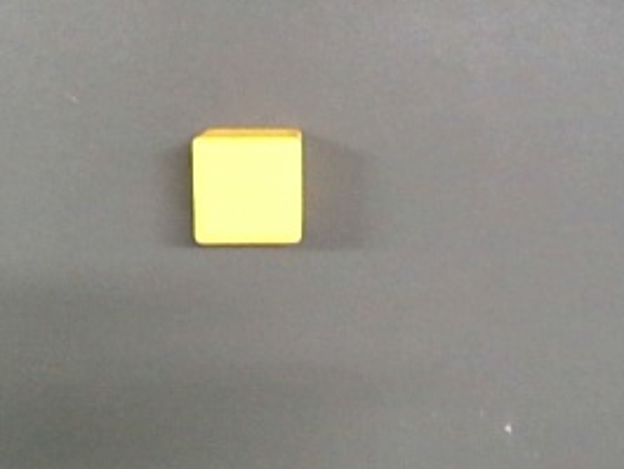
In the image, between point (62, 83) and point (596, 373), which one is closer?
point (62, 83)

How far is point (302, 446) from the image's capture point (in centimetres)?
50.0

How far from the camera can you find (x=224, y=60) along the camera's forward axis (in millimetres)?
461

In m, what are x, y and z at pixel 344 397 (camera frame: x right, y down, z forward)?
(0.018, 0.087, 0.495)

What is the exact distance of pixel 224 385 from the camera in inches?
19.40

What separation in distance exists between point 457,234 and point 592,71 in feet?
0.36

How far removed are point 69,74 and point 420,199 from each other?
0.19 metres

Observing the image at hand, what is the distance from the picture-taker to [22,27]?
457mm

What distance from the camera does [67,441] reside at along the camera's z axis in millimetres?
498

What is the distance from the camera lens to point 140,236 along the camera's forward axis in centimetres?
47.7

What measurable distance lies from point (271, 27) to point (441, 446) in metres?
0.24

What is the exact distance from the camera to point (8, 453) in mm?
499

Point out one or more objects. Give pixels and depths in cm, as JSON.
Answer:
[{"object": "yellow block", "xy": [248, 187], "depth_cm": 42.3}]

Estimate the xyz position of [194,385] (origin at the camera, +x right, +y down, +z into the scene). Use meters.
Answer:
(-0.062, 0.080, 0.492)

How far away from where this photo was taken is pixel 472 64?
46.2 centimetres
